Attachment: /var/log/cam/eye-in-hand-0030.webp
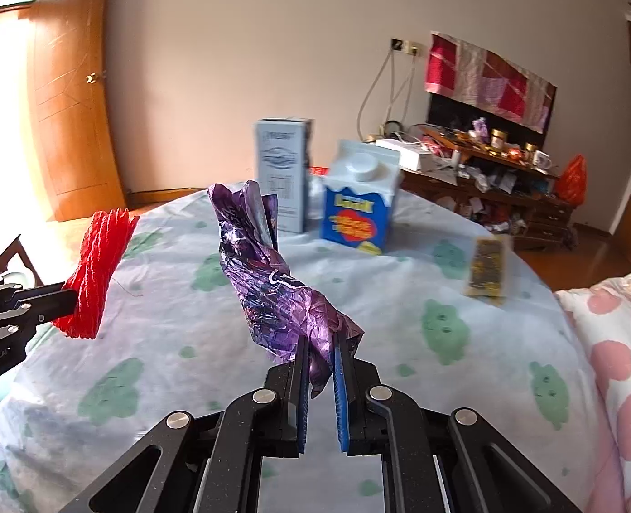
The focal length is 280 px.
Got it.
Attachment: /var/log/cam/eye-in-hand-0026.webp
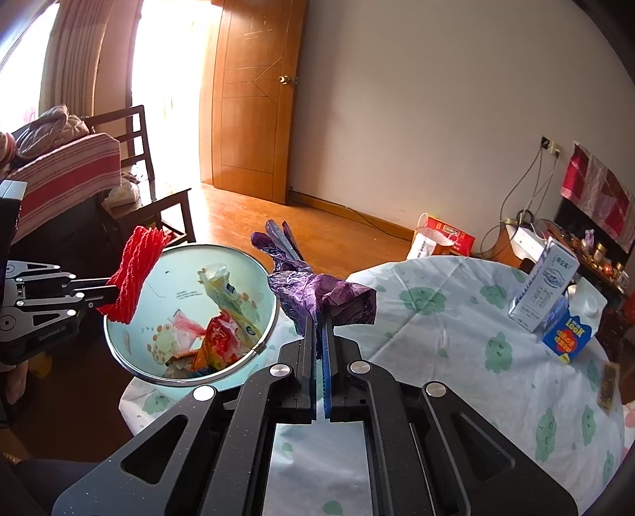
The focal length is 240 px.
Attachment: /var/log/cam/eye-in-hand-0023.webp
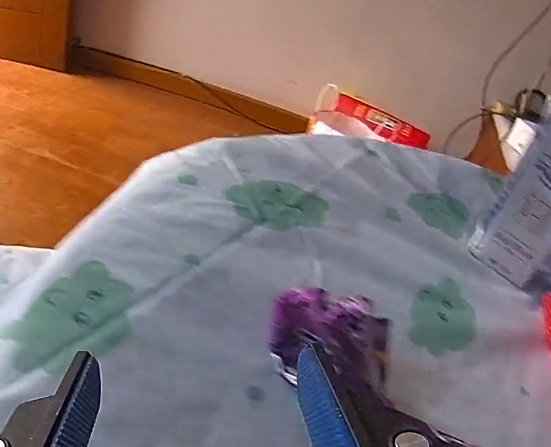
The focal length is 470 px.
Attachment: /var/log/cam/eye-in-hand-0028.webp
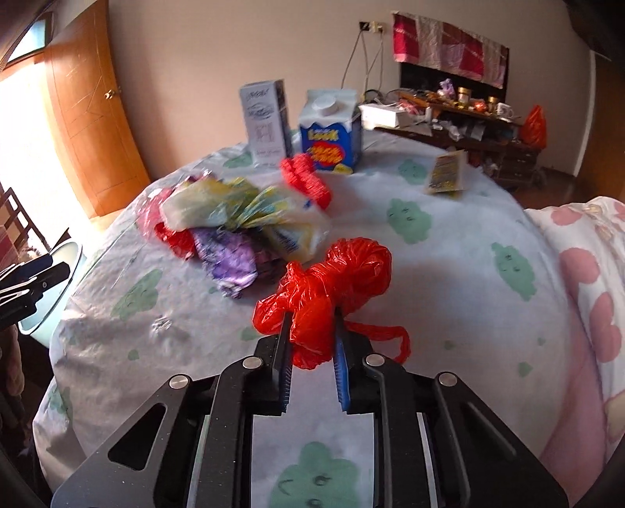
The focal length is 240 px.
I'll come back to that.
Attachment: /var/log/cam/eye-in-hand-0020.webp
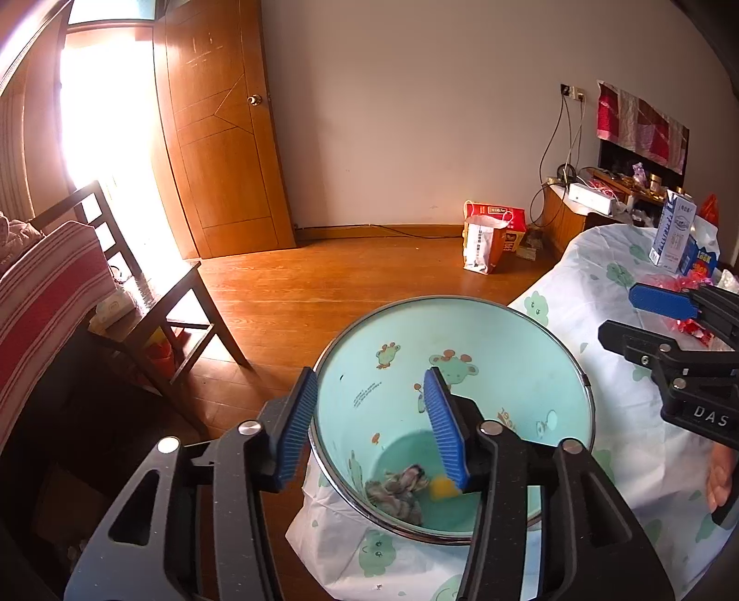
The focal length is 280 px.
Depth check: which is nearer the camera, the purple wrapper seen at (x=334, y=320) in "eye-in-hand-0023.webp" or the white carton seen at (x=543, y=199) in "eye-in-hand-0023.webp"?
the purple wrapper
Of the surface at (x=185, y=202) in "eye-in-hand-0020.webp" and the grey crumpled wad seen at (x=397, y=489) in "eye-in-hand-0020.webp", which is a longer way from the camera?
the surface at (x=185, y=202) in "eye-in-hand-0020.webp"
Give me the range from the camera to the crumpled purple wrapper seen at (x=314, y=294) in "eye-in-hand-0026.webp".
approximately 123 millimeters
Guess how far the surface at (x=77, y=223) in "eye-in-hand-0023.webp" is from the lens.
approximately 1111 millimeters
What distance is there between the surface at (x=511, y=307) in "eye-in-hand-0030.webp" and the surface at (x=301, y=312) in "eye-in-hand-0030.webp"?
approximately 236 millimeters
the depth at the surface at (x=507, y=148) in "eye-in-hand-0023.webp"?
approximately 1308 millimeters
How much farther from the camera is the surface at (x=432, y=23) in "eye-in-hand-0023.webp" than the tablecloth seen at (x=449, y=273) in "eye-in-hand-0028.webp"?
1280 millimeters
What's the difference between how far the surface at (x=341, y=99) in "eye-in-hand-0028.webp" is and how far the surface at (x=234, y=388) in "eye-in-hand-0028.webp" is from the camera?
approximately 199 millimeters
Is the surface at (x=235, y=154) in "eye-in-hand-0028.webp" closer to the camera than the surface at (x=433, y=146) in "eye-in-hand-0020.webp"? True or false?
true
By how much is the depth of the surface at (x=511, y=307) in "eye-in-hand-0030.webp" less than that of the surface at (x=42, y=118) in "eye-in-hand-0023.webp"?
1178 millimeters
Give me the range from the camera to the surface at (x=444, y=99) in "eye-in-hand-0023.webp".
approximately 1592 millimeters
